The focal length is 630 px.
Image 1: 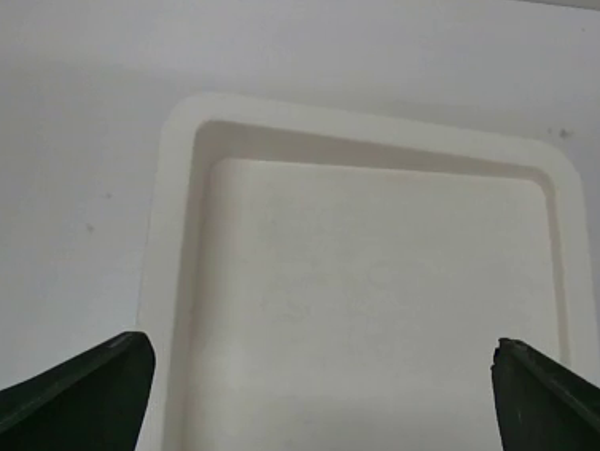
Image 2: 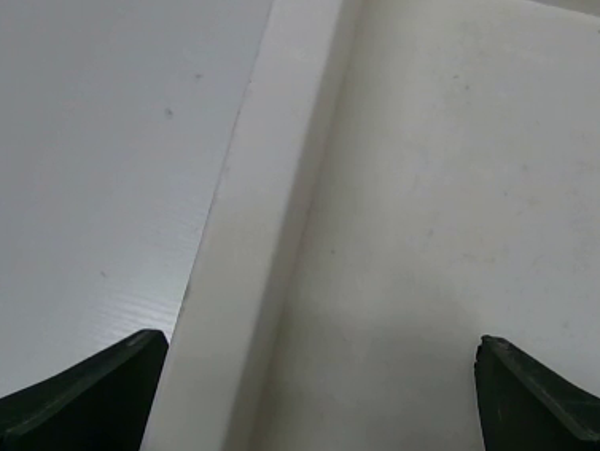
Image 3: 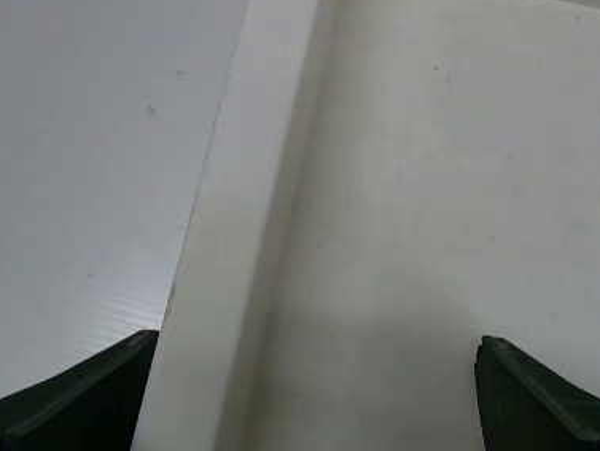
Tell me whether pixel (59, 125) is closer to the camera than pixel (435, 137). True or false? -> false
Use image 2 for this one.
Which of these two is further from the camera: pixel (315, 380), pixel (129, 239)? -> pixel (129, 239)
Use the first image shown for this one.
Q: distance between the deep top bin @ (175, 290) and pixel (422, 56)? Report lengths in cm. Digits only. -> 43.8
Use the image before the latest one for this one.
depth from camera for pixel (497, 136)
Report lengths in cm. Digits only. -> 16.6
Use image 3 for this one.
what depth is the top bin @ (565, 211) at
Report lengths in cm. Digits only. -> 15.2
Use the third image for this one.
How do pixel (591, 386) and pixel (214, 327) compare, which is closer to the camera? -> pixel (214, 327)
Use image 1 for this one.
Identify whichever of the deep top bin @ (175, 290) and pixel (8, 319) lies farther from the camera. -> pixel (8, 319)
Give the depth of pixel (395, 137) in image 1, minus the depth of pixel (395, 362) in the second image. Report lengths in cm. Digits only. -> 14.1
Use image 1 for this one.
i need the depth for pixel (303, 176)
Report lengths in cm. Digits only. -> 30.0
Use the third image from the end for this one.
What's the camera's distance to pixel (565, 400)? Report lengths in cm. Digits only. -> 9.7
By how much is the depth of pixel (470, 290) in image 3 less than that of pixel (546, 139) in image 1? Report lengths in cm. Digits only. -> 43.6
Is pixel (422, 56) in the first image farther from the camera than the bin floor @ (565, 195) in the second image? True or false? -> true
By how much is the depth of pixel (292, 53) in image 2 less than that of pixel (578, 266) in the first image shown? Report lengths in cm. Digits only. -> 14.6
